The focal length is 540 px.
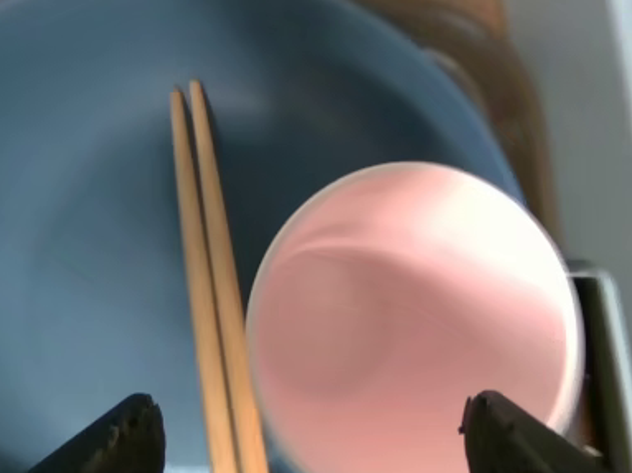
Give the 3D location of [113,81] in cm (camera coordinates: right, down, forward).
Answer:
(-7.0, -5.3, 18.2)

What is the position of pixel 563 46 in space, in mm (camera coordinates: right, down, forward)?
(99, -76, 213)

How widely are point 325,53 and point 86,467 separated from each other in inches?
6.02

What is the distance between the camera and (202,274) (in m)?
0.17

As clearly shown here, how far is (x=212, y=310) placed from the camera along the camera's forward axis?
0.544 ft

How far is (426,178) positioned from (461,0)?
0.490ft

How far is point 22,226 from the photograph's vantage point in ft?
0.59

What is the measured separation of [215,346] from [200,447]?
0.05 m

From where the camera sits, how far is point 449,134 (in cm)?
18.1

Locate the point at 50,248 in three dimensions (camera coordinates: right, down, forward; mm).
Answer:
(-91, 4, 181)

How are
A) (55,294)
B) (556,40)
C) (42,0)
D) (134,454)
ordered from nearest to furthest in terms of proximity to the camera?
(134,454), (42,0), (55,294), (556,40)

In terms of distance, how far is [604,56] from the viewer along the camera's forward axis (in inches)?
7.64

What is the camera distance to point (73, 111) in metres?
0.18

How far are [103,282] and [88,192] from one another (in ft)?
0.11

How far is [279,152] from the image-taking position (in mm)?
202

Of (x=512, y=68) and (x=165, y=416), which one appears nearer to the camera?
(x=165, y=416)

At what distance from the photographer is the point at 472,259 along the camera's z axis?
0.14m

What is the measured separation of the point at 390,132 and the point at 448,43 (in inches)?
2.68

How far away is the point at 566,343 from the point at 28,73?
0.558ft

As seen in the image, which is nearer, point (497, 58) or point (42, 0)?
point (42, 0)

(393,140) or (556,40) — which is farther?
(556,40)

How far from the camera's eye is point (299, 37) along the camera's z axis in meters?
0.18

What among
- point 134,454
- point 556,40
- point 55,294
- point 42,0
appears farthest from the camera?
point 556,40
